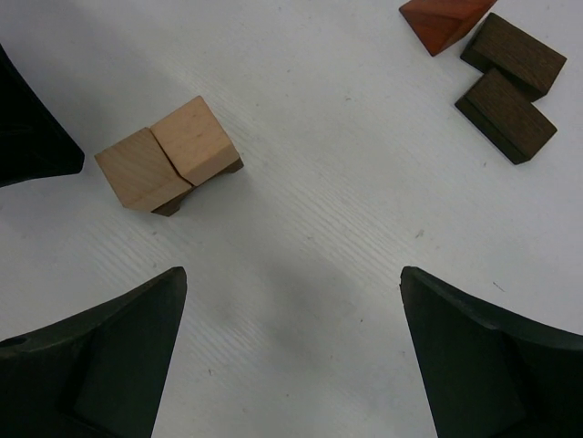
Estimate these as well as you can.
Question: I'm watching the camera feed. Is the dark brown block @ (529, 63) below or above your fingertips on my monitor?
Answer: Above

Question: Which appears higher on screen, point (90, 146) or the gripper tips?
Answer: Point (90, 146)

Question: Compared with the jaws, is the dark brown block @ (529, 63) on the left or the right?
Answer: Right

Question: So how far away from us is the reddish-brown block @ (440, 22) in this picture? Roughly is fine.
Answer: Approx. 218 millimeters

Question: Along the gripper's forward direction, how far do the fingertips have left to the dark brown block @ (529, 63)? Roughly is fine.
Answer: Approx. 146 millimeters

